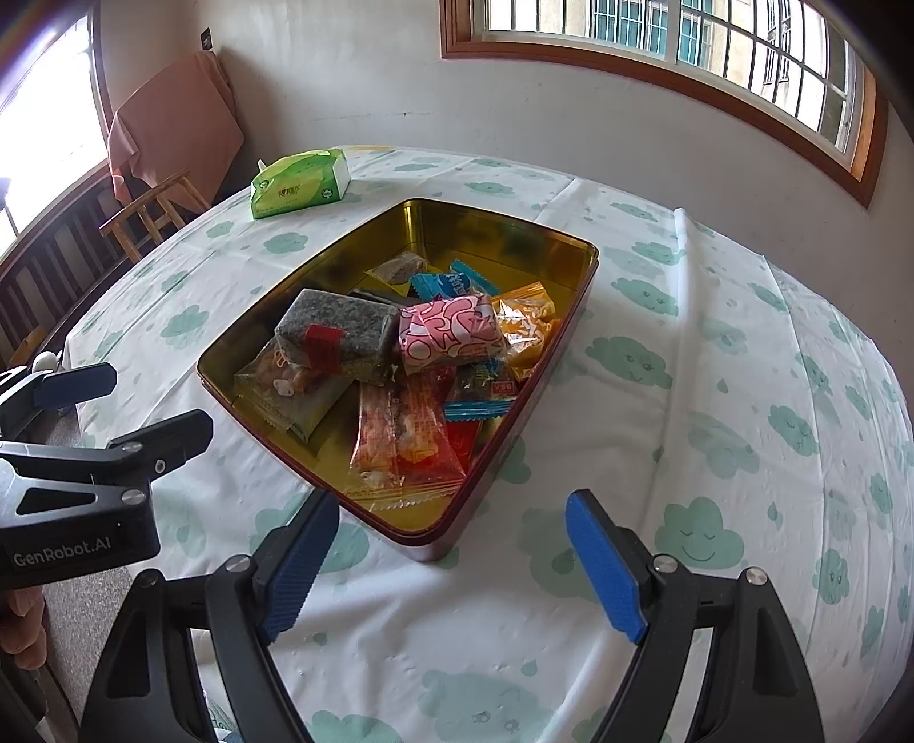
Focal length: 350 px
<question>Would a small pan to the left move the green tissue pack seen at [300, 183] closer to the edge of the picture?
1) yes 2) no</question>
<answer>2</answer>
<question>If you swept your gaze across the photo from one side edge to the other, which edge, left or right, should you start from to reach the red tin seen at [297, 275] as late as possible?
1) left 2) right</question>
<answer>2</answer>
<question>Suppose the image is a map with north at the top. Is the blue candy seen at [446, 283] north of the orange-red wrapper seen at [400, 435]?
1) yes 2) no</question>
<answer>1</answer>
